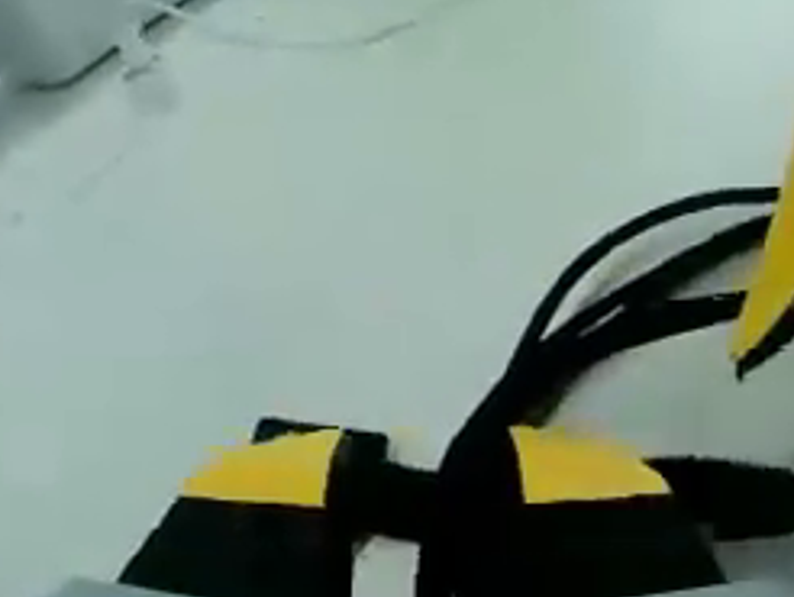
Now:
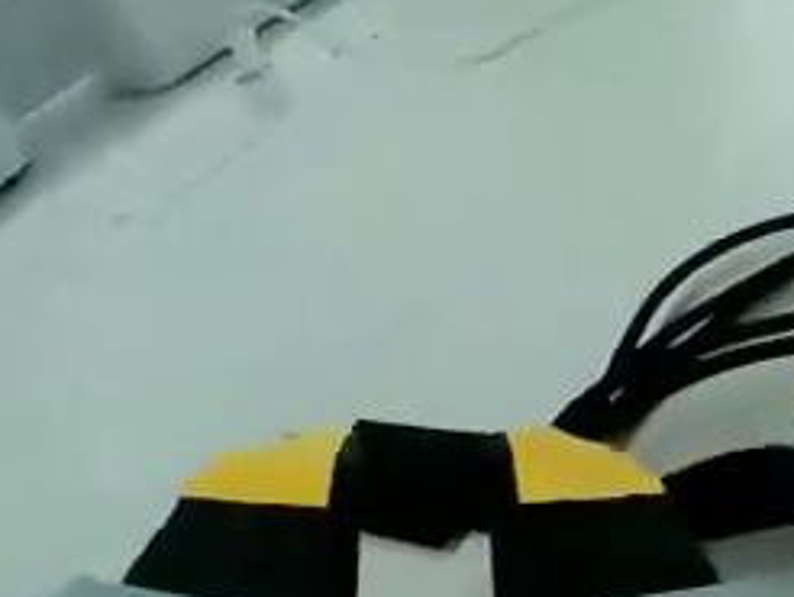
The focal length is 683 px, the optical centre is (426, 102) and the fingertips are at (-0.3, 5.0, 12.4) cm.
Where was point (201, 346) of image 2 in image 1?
[92, 349]
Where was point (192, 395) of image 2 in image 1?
[88, 397]
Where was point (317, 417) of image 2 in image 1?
[226, 416]
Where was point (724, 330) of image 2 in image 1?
[635, 321]
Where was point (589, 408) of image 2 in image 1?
[497, 408]
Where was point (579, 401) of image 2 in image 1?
[488, 401]
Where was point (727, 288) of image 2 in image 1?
[638, 276]
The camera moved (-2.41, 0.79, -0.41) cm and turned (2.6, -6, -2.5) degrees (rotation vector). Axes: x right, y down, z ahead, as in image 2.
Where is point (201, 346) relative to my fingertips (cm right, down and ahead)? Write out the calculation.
In image 1: (92, 349)
Lens distortion: too large to triangulate
Depth by eye ≈ 25.3 cm
Right of the camera ≈ -9.1 cm
Down from the camera ≈ 9.9 cm
Offset = (right, down, depth) - fingertips = (-9.1, 9.9, 25.3) - (-0.3, 5.0, 12.4) = (-8.8, 4.9, 12.9) cm
Between the fingers? no
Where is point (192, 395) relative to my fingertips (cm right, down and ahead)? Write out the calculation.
In image 1: (88, 397)
Lens distortion: too large to triangulate
Depth by eye ≈ 22.6 cm
Right of the camera ≈ -8.7 cm
Down from the camera ≈ 10.9 cm
Offset = (right, down, depth) - fingertips = (-8.7, 10.9, 22.6) - (-0.3, 5.0, 12.4) = (-8.4, 5.9, 10.2) cm
Between the fingers? no
